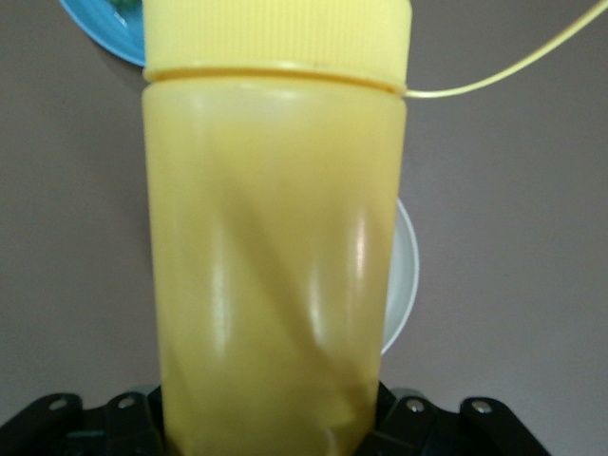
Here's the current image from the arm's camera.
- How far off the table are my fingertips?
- About 14.9 cm.
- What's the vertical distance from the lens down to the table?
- About 30.5 cm.
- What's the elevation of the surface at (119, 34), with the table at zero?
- About 1.6 cm.
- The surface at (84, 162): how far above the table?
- About 0.0 cm.
